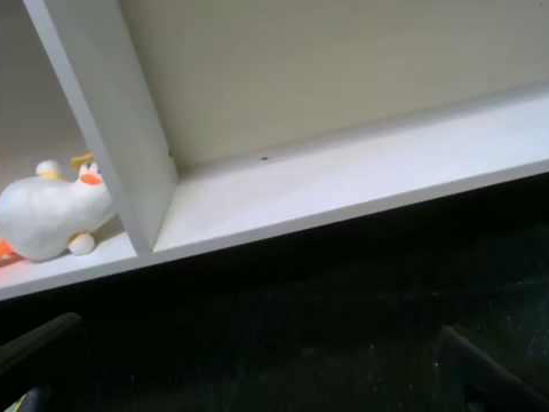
If you kept only the pixel columns with index above width / 2, would the white plush duck still be visible?
no
Which side of the image centre is crowded by the white plush duck, right or left?
left
